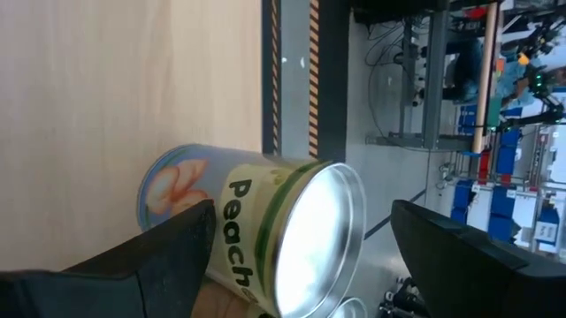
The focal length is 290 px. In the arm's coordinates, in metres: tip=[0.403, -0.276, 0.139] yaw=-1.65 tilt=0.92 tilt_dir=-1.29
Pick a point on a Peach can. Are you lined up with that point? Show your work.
Peach can: at (256, 234)
Going straight down, the gripper lands at: (308, 209)
Gap right in the image ≈ -0.020 m
Gap up in the image ≈ -0.007 m
Image right, in the arm's axes = (cos(yaw), sin(yaw)) = (cos(-1.65), sin(-1.65)) = (-0.079, -0.997)
Image up, in the arm's axes = (-sin(yaw), cos(yaw)) = (0.997, -0.079)
Move = gap right * image right + gap up * image up = -0.020 * (-0.079, -0.997) + (-0.007) * (0.997, -0.079) = (-0.005, 0.020) m
New position = tip + move = (0.403, -0.276) + (-0.005, 0.020) = (0.398, -0.256) m
Length of the move = sqrt((-0.005)^2 + 0.020^2) = 0.021 m
Lined up (within 0.02 m)? 0.021 >= 0.02, so no
